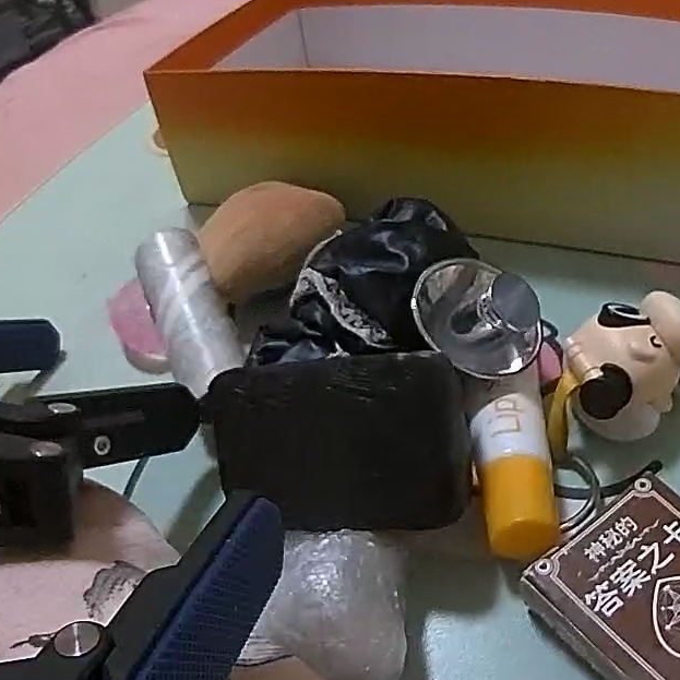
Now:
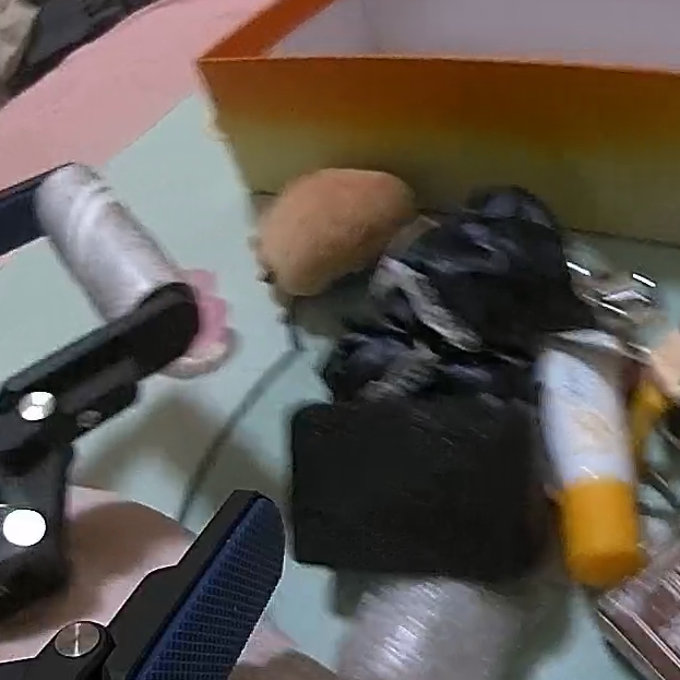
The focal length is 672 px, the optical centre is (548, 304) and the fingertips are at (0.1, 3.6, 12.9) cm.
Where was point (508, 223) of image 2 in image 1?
[415, 229]
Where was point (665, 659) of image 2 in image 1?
[588, 621]
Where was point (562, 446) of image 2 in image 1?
[483, 430]
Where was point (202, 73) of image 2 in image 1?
[147, 86]
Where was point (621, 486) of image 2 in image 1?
[539, 465]
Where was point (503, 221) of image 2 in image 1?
[411, 227]
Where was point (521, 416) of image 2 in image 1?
[435, 369]
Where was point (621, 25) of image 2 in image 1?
[542, 49]
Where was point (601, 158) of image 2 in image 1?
[526, 169]
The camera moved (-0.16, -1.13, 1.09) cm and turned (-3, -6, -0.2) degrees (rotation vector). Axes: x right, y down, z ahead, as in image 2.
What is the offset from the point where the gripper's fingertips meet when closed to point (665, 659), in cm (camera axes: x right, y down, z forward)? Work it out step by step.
Match in image 1: (588, 621)
Lens distortion: too large to triangulate
Depth by eye ≈ 11.9 cm
Right of the camera ≈ 2.3 cm
Down from the camera ≈ 7.1 cm
Offset = (right, down, depth) - fingertips = (2.3, 7.1, 11.9) - (0.1, 3.6, 12.9) = (2.2, 3.5, -1.0) cm
Would closing now pinch that exact spot? no
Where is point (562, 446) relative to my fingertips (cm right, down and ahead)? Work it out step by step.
Match in image 1: (483, 430)
Lens distortion: small
Corrected for the turn = (483, 430) rotated by (3, 6, 0.2) degrees = (553, 393)
Parallax in y = 393 - 446 = -53 px
Pixels from centre = 393 - 304 = 89 px
Depth = (focal length * move down - pixels from centre * move ahead) / parallax = (672 * (-1.13) - 89 * 1.09) / (-53) = (-759.36 - 97.01) / (-53) = -856.37 / (-53) = 16.2 cm
Right of the camera = (x - centre x) * depth / focal length = (562 - 548) * 16.2 / 672 = 0.3 cm
Down from the camera = (y - centre y) * depth / focal length = (446 - 304) * 16.2 / 672 = 3.4 cm
Offset = (right, down, depth) - fingertips = (0.3, 3.4, 16.2) - (0.1, 3.6, 12.9) = (0.2, -0.2, 3.3) cm
Would closing now pinch that exact spot? no
